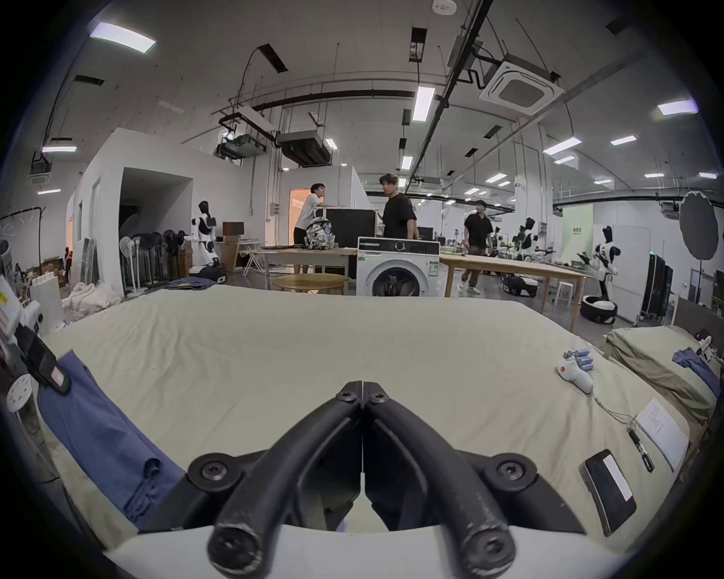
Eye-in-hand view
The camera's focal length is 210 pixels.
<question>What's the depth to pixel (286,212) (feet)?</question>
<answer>20.7 feet</answer>
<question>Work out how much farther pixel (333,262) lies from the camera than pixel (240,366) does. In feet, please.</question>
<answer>4.1 feet</answer>
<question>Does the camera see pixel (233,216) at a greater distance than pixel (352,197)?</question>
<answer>no</answer>
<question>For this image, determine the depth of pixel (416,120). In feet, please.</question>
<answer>11.3 feet</answer>
